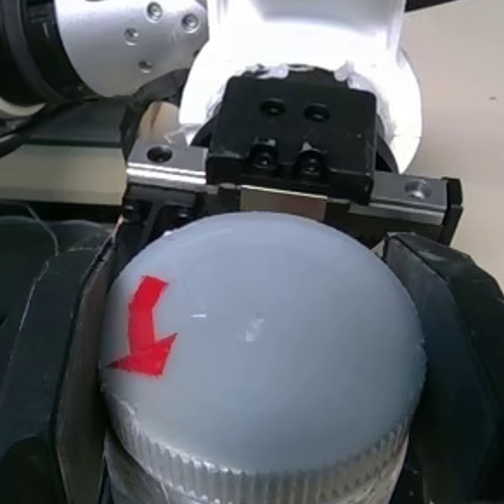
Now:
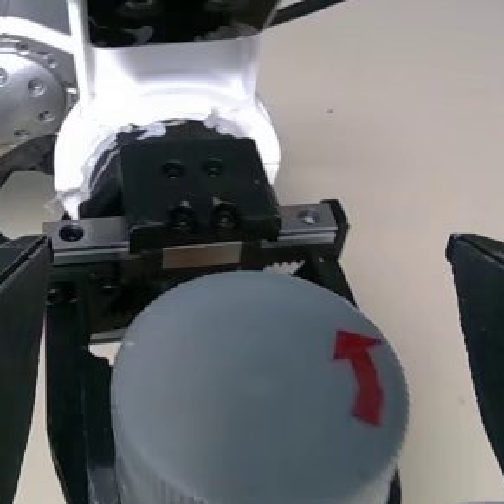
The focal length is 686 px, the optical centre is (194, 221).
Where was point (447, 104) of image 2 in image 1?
out of view
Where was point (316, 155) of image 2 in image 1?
[476, 146]
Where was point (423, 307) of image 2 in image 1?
out of view
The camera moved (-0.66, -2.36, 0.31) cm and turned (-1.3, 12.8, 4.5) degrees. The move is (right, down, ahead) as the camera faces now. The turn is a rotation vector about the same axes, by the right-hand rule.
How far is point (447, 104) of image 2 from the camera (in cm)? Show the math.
Match in image 1: out of view, so can't triangulate
Depth by eye ≈ 52.6 cm
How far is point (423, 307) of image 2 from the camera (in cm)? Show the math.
Match in image 1: out of view, so can't triangulate
Depth by eye ≈ 36.9 cm
